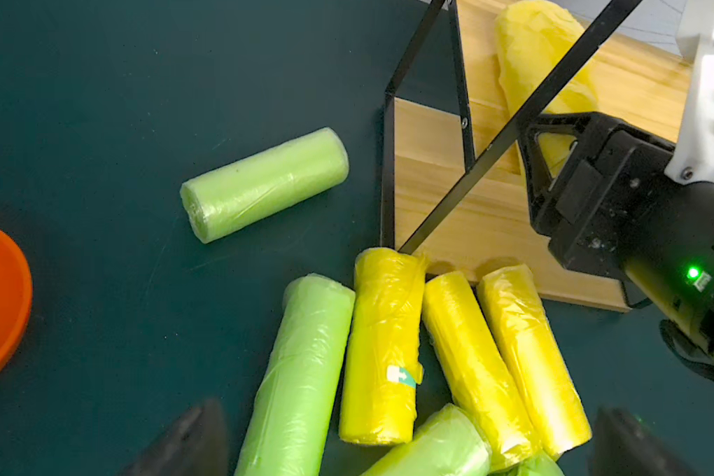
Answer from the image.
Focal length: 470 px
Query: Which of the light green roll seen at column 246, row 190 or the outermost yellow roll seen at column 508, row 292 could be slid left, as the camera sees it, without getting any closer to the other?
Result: the light green roll
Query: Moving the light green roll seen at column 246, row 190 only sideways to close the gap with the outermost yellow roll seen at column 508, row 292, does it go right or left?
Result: right
